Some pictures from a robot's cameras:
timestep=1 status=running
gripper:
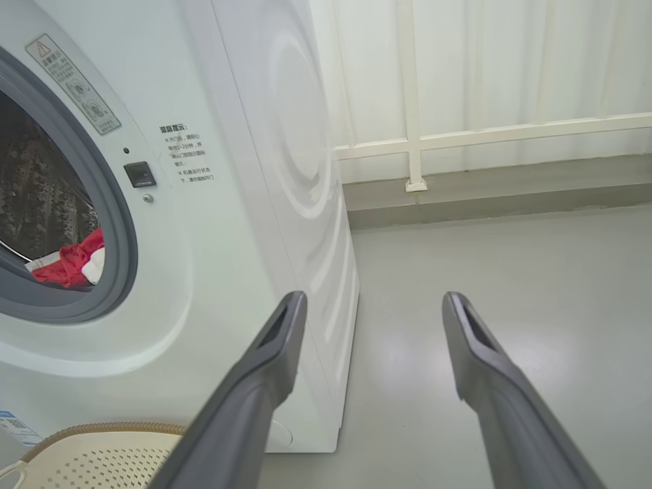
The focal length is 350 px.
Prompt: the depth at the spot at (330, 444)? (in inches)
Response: 20.1 inches

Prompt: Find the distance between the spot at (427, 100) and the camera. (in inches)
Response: 47.6 inches

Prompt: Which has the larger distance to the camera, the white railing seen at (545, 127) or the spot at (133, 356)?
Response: the white railing seen at (545, 127)

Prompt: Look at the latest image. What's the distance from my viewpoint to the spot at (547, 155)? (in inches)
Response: 49.7 inches

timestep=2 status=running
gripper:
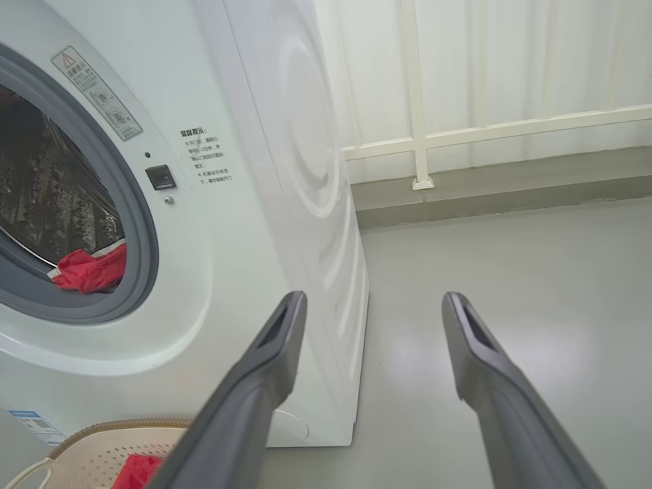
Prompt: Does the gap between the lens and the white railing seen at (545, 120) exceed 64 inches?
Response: nope

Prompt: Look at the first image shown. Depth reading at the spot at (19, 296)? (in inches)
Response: 18.9 inches

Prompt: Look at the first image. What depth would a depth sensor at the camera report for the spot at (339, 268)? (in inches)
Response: 26.9 inches

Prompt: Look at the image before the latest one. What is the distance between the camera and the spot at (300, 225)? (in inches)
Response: 18.1 inches

